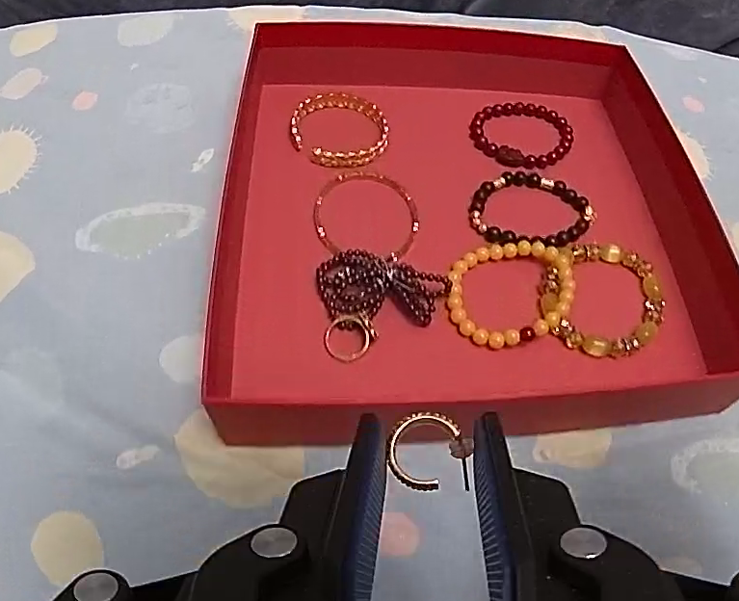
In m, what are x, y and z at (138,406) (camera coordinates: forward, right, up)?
(0.247, -0.103, -0.047)

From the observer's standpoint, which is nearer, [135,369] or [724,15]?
[135,369]

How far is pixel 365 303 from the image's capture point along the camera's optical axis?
0.911 feet

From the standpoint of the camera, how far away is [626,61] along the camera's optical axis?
13.45 inches

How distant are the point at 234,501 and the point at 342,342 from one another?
0.087 meters

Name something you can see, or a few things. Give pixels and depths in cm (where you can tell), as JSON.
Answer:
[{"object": "dark purple beaded knot", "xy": [374, 286], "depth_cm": 27.8}, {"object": "small gold hoop earring", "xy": [422, 452]}, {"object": "orange bead bracelet", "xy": [499, 296]}, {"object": "thin gold bangle", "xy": [366, 219]}, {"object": "black bead bracelet", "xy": [530, 211]}, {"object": "gold cuff", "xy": [340, 129], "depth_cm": 34.7}]

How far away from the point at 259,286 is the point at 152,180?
0.100 metres

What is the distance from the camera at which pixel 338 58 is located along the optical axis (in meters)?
0.352

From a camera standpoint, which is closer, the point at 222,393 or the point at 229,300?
the point at 222,393

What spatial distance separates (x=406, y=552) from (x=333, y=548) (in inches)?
6.15

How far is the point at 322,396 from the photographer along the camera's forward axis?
25.7 cm

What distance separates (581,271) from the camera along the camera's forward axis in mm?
301

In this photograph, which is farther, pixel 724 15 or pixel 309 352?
pixel 724 15

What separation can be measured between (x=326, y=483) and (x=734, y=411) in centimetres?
25.3

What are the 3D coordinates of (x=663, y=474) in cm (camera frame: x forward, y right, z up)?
(24.3, 13.4, -8.3)

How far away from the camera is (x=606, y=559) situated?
0.072 metres

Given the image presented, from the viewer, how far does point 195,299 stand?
0.280 m

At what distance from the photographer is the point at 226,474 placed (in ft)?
0.773
